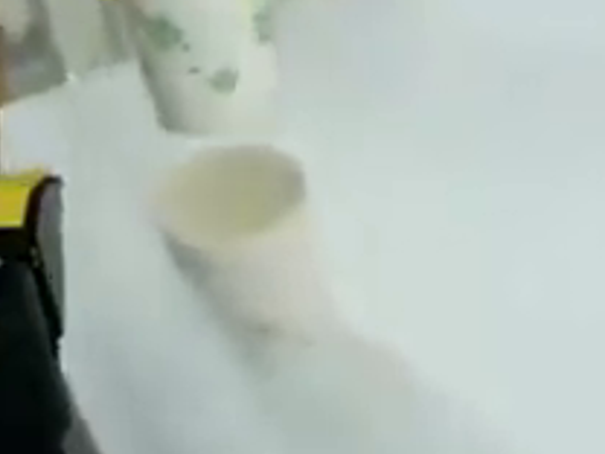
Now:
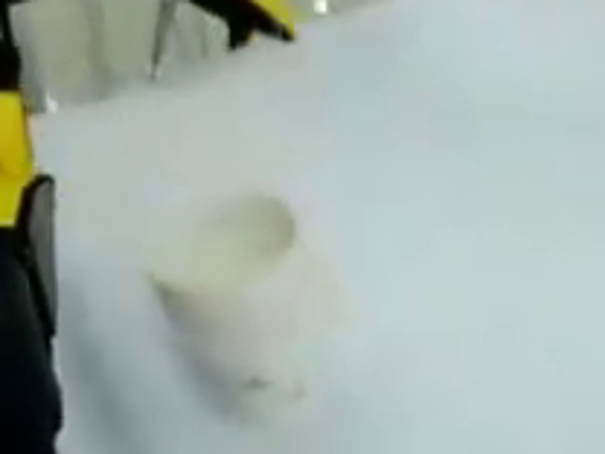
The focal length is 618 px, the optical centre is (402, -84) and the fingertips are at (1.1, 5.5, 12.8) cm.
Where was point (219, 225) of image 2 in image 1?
[230, 178]
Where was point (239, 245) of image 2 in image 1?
[250, 199]
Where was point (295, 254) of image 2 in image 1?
[304, 209]
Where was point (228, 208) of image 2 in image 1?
[238, 162]
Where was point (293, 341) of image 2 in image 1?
[303, 294]
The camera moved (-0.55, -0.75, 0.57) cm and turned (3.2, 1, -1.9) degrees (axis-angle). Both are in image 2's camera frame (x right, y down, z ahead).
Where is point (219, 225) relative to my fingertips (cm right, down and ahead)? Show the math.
In image 1: (230, 178)
Lens distortion: too large to triangulate
Depth ≈ 24.6 cm
Right of the camera ≈ -8.3 cm
Down from the camera ≈ 14.0 cm
Offset = (right, down, depth) - fingertips = (-8.3, 14.0, 24.6) - (1.1, 5.5, 12.8) = (-9.4, 8.5, 11.8) cm
Would closing now pinch that exact spot? no
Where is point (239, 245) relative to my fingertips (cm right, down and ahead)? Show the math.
In image 1: (250, 199)
Lens distortion: too large to triangulate
Depth ≈ 23.2 cm
Right of the camera ≈ -7.0 cm
Down from the camera ≈ 14.2 cm
Offset = (right, down, depth) - fingertips = (-7.0, 14.2, 23.2) - (1.1, 5.5, 12.8) = (-8.1, 8.7, 10.4) cm
Would closing now pinch that exact spot? no
